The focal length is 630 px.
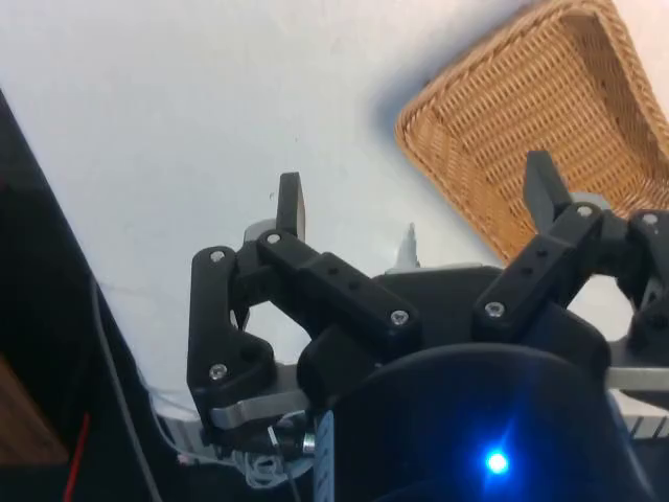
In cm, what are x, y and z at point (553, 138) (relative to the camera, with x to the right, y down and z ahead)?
(20.7, -11.8, 61.1)

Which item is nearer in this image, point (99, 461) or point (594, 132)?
point (594, 132)

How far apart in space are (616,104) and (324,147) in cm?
26.9

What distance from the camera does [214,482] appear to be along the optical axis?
113.3 cm

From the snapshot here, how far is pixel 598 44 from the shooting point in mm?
514

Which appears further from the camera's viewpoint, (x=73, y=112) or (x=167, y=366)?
(x=167, y=366)

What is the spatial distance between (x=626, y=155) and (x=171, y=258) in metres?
0.496

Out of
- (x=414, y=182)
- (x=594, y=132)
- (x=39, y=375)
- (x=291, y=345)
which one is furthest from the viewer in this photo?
(x=39, y=375)

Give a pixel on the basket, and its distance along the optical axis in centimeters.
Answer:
(450,116), 59.2 centimeters

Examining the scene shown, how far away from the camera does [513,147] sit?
2.027 ft

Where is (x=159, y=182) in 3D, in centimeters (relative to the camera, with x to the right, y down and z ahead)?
(-18.2, -8.2, 65.5)

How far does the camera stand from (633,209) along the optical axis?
0.664 m

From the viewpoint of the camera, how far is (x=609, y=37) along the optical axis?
49.1 cm

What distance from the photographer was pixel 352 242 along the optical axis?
2.353 feet

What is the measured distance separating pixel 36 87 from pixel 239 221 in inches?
9.09

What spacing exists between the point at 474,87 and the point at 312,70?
145 mm

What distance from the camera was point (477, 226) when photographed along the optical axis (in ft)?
2.034

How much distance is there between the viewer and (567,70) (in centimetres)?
56.3
